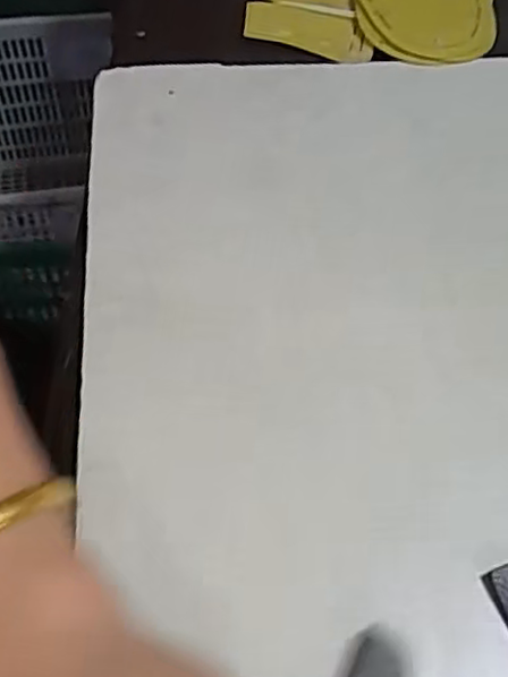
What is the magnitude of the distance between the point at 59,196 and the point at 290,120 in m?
0.696

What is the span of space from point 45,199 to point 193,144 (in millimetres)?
703

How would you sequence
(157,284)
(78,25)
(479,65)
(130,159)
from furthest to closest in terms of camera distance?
(78,25) > (479,65) > (130,159) > (157,284)

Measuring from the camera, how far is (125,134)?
0.399m

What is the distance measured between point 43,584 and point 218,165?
24.5cm

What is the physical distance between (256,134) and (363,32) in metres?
0.119

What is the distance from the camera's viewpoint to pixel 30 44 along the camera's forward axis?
127.7 cm

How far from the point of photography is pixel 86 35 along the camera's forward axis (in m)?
1.260

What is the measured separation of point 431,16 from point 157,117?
0.193 meters

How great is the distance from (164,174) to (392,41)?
17.9cm

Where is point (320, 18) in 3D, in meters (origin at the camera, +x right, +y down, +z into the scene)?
(0.043, -0.210, 0.469)

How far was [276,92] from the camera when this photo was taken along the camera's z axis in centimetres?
43.0

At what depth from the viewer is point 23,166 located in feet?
4.863

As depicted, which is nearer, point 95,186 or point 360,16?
point 95,186

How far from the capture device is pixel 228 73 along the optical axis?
43.3 cm

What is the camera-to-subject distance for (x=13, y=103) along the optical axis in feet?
4.490

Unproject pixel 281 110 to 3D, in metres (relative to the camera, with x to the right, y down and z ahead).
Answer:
(0.016, -0.133, 0.422)

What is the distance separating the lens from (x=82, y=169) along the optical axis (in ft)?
4.880

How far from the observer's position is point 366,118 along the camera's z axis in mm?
427

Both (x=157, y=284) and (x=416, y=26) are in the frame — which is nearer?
(x=157, y=284)

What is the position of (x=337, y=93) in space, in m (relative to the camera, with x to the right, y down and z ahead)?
(0.050, -0.148, 0.433)

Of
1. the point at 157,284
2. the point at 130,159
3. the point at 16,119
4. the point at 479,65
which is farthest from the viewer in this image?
the point at 16,119

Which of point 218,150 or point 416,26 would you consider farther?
point 416,26
